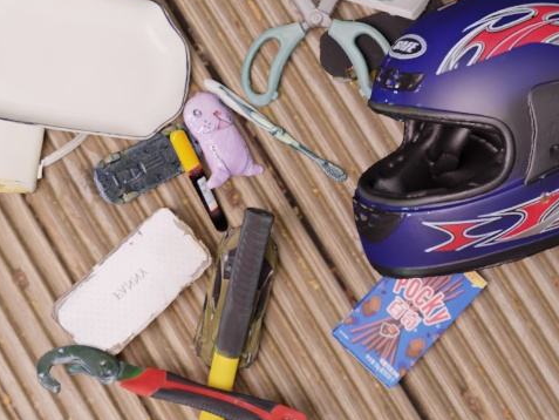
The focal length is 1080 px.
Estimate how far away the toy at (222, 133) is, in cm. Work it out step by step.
Edge pixels: (201, 90), (235, 177)
True size: about 10.0 cm
Size in pixels = sqrt((235 - 201)^2 + (177 - 90)^2) = 93 px
Depth = focal length * true size / size in pixels = 1080 * 10.0 / 93 = 116.1 cm
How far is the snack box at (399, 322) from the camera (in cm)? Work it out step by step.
Edge pixels: (478, 272), (379, 380)
True size: about 15.7 cm
Size in pixels = sqrt((478 - 379)^2 + (380 - 272)^2) = 147 px
Depth = focal length * true size / size in pixels = 1080 * 15.7 / 147 = 115.3 cm
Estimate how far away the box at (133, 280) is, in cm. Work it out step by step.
Edge pixels: (72, 340), (193, 231)
True size: about 17.1 cm
Size in pixels = sqrt((193 - 72)^2 + (340 - 231)^2) = 163 px
Depth = focal length * true size / size in pixels = 1080 * 17.1 / 163 = 113.3 cm
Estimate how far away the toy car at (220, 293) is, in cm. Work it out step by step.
Edge pixels: (267, 211), (235, 355)
True size: about 15.7 cm
Size in pixels = sqrt((267 - 235)^2 + (355 - 211)^2) = 148 px
Depth = focal length * true size / size in pixels = 1080 * 15.7 / 148 = 114.6 cm
